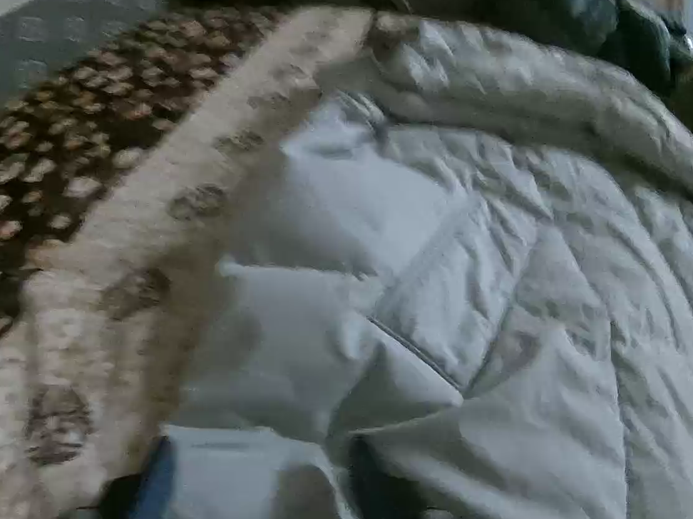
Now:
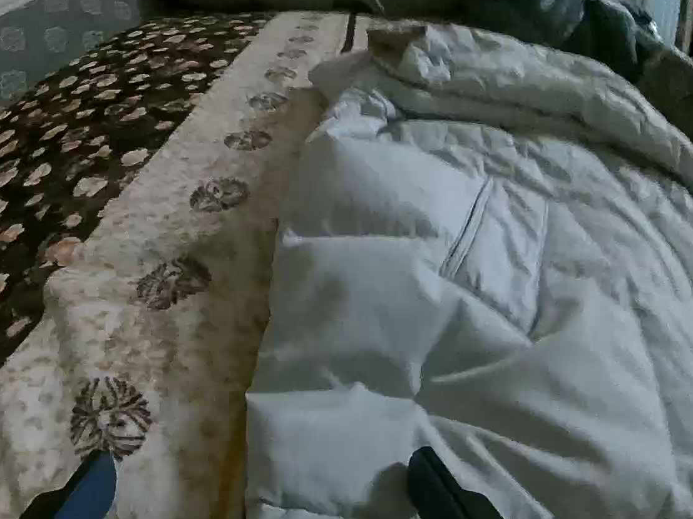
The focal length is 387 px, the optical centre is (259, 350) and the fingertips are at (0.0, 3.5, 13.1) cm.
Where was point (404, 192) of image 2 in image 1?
[347, 221]
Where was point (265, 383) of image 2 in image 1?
[180, 413]
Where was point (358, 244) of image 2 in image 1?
[285, 278]
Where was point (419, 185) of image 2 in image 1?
[369, 212]
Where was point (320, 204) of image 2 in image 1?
[258, 229]
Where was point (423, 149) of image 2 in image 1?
[403, 162]
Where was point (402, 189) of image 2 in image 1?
[346, 217]
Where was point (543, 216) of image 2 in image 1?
[528, 242]
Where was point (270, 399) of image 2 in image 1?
[179, 431]
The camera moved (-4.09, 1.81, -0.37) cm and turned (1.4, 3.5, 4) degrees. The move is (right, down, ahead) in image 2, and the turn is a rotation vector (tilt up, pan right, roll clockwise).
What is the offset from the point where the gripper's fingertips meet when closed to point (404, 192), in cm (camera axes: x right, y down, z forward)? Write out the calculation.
In image 1: (347, 221)
Lens distortion: too large to triangulate
Depth ≈ 14.7 cm
Right of the camera ≈ 6.2 cm
Down from the camera ≈ -6.8 cm
From the fingertips = (right, down, depth) − fingertips = (6.2, -6.8, 14.7) − (0.0, 3.5, 13.1) = (6.2, -10.3, 1.6) cm
Would closing now pinch that exact spot? no
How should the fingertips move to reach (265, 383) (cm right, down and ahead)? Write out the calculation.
In image 1: (180, 413)
Lens distortion: small
With the camera's turn undone = (180, 413) rotated by (-1.4, -3.5, -4) degrees = (160, 430)
Shift in x = 160 − 265 = -105 px
Pixels from centre = 160 − 259 = -99 px
Depth = (focal length × move right − pixels from centre × move ahead) / shift = (387 × (-4.09) − (-99) × (-0.37)) / (-105) = (-1582.83 − 36.63) / (-105) = -1619.46 / (-105) = 15.4 cm
Right of the camera = (x − centre x) × depth / focal length = (265 − 259) × 15.4 / 387 = 0.2 cm
Down from the camera = (y − centre y) × depth / focal length = (383 − 350) × 15.4 / 387 = 1.3 cm
From the fingertips = (right, down, depth) − fingertips = (0.2, 1.3, 15.4) − (0.0, 3.5, 13.1) = (0.2, -2.2, 2.3) cm
Would closing now pinch that exact spot? no
